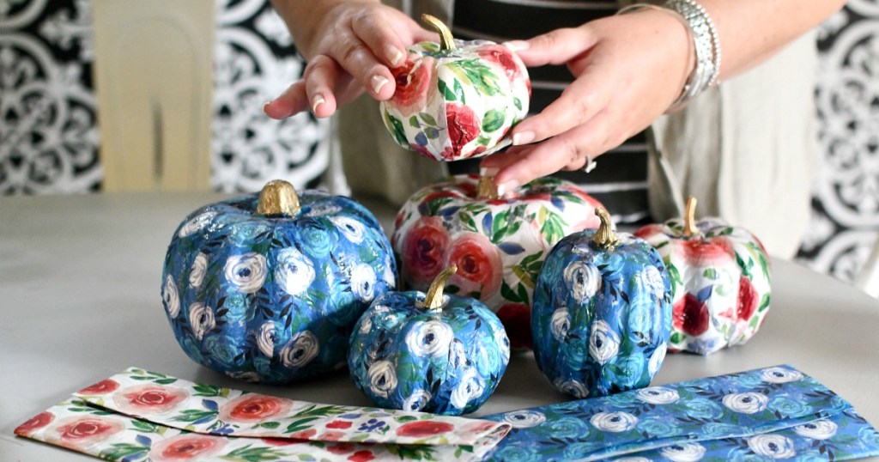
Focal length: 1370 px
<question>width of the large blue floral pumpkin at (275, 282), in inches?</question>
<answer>5.3</answer>
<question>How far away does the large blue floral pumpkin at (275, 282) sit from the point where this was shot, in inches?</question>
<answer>31.0</answer>
